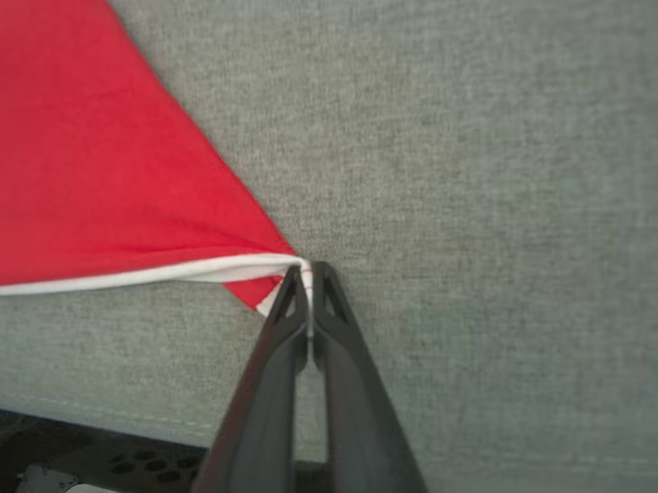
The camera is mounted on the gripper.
In this image, the depth of the sharp point @ (277, 270) is roughly 9 cm.
The camera is separated from pixel (532, 128) by 8 cm.
From the viewpoint of this photo, pixel (339, 180) is 9 cm away.
Of pixel (38, 302) and pixel (597, 287), the camera is closer to pixel (597, 287).
Pixel (259, 233) is at a depth of 9 cm.
From the viewpoint of this photo, pixel (277, 271) is 9 cm away.
